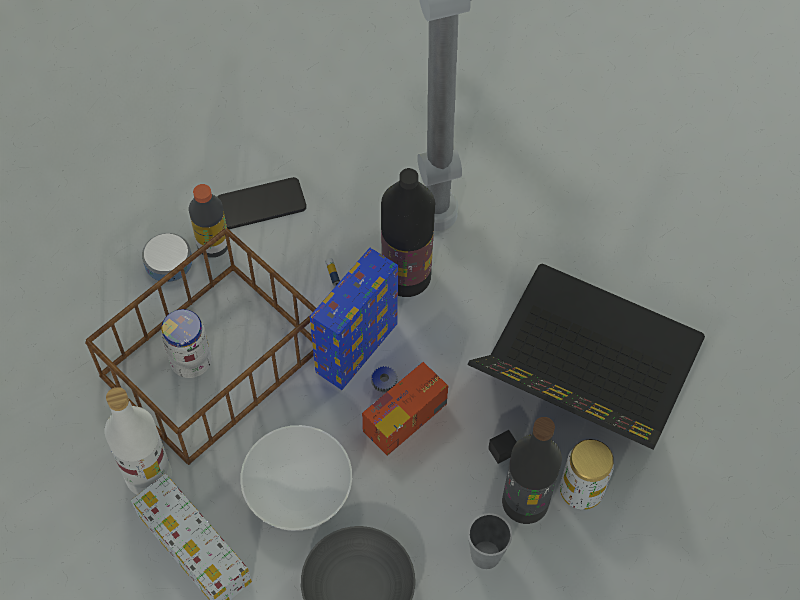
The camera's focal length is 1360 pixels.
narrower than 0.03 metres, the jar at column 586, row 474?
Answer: No.
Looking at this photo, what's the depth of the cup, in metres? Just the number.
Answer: 2.2
